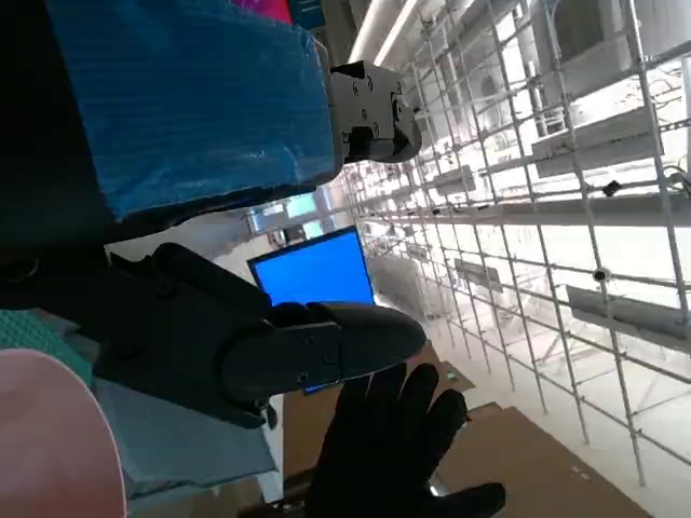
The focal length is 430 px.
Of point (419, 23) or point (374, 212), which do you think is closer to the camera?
point (419, 23)

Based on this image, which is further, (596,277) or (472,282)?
(472,282)

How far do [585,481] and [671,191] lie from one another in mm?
2113

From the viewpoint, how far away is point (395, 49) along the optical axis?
4790mm

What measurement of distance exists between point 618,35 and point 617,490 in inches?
115.78

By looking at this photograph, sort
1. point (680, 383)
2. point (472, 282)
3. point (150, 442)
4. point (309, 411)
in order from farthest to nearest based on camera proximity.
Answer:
point (472, 282) → point (309, 411) → point (680, 383) → point (150, 442)

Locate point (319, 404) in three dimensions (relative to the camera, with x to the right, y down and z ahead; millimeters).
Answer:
(-222, 1261, 3743)

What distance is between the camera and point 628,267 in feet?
8.964

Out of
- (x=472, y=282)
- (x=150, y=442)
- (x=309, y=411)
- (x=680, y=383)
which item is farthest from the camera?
(x=472, y=282)

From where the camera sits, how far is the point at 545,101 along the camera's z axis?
300.5 centimetres

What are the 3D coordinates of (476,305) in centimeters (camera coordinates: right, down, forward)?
(151.4, 50.5, 483.4)

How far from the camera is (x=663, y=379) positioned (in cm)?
280.8

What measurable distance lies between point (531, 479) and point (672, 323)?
149.1 cm

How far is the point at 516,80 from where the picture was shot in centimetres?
322.1

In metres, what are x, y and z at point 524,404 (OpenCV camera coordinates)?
(1.758, 1.392, 4.111)

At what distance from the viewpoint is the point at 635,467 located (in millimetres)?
3101

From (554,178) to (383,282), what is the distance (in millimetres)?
3048

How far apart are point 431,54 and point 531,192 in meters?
1.875

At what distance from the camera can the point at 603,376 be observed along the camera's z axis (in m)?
3.287

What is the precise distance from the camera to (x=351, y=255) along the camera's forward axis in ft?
4.480

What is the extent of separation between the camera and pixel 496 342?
15.346ft

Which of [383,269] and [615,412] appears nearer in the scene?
[615,412]

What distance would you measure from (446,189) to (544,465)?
280.9cm
